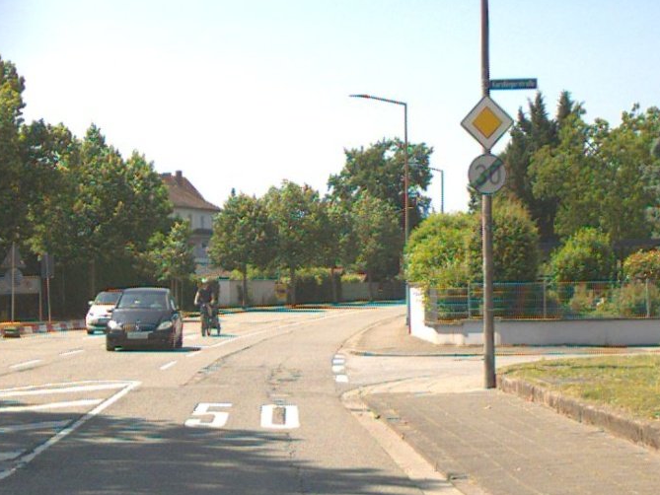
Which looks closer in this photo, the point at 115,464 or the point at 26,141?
the point at 115,464

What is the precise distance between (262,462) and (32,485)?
111 inches

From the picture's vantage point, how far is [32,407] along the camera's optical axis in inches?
880

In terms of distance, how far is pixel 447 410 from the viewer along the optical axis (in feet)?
68.3

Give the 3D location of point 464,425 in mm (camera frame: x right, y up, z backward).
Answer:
(1532, -1953, -18374)

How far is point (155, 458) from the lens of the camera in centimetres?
1537

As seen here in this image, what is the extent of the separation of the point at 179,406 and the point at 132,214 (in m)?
55.3

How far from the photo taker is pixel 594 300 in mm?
41232

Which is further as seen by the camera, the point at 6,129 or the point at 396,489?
the point at 6,129

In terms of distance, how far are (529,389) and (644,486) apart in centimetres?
904

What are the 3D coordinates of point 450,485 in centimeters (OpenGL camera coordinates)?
(102, -194, -1368)

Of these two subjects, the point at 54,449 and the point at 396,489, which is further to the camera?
the point at 54,449

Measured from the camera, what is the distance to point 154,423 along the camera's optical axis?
1980 centimetres

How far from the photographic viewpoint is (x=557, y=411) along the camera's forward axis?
1918 cm

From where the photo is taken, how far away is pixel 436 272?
4397 centimetres

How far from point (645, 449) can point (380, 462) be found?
2462mm

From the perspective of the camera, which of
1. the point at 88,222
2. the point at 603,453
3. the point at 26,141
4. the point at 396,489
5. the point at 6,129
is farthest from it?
the point at 88,222

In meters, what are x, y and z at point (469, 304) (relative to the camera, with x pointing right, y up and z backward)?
(3.59, -1.41, -41.68)

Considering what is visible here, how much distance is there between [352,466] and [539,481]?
93.8 inches

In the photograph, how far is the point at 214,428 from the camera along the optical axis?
19023mm

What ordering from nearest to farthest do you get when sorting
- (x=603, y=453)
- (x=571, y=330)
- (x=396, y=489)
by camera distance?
(x=396, y=489) → (x=603, y=453) → (x=571, y=330)

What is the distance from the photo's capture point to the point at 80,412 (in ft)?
70.4

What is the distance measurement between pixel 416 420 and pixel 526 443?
3.71 m
